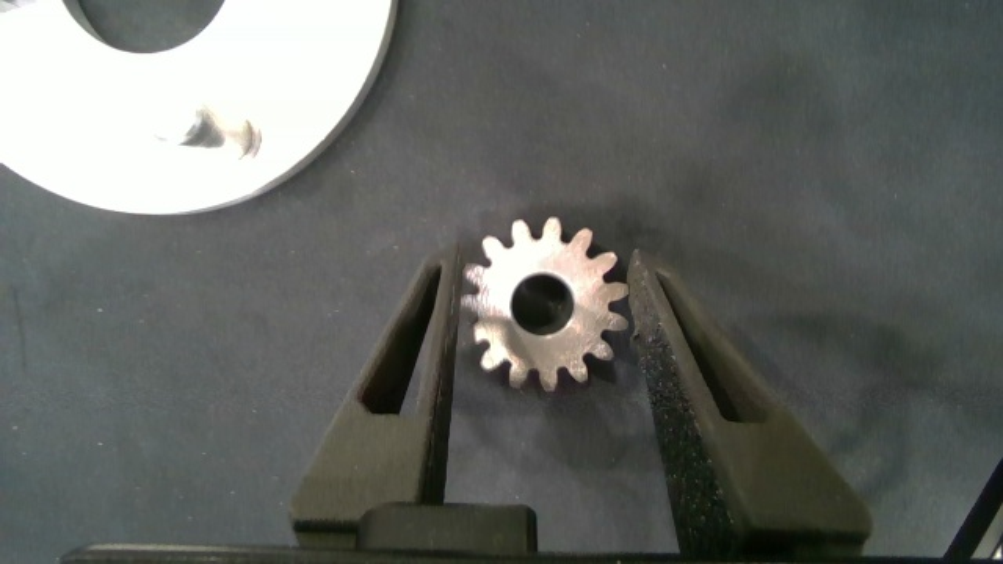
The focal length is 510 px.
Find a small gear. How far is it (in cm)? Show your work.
Location: (535, 337)
Edge pixels: (522, 221), (566, 368)
Size in the image = √((566 − 522)² + (368 − 221)²) = 153 px
Actual size ≈ 4.2 cm
Depth = focal length × actual size ÷ size in the image = 510 × 4.2 ÷ 153 = 14.0 cm
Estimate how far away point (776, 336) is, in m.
0.150
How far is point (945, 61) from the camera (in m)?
0.146
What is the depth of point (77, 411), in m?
0.152
